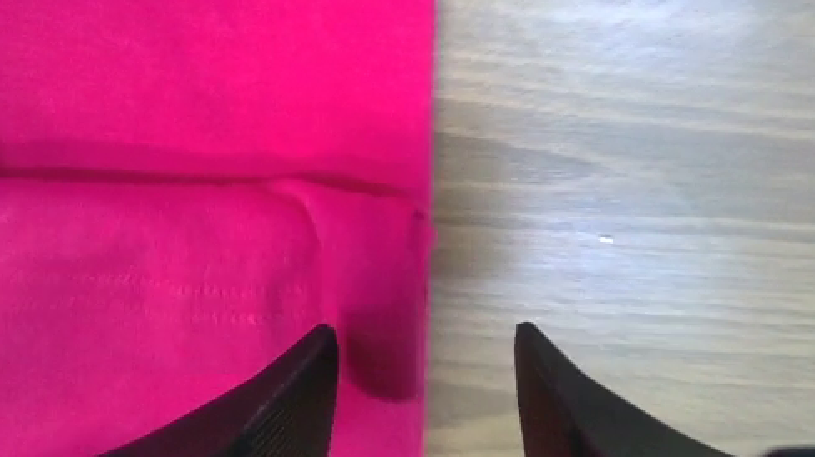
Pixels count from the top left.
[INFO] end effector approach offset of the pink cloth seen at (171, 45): 0.058 metres.
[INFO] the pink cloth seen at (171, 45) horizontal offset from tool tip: 0.060 metres to the left.
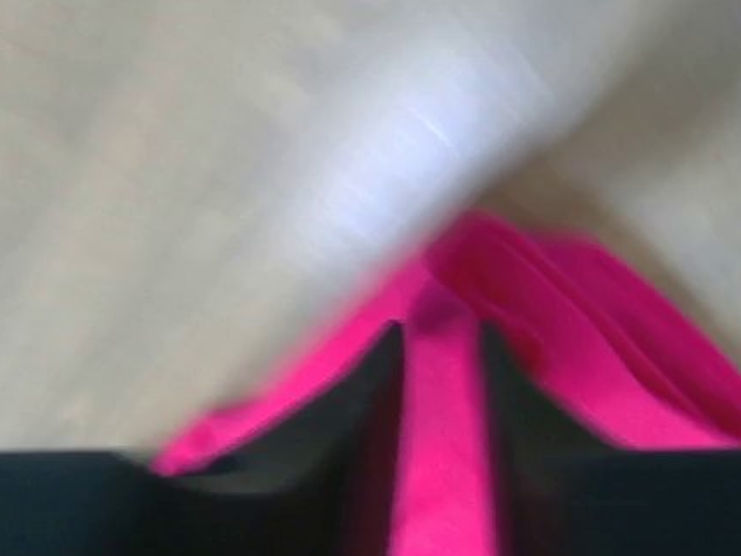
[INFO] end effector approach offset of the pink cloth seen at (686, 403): 0.009 metres.
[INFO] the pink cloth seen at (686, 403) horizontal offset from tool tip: 0.068 metres to the right.
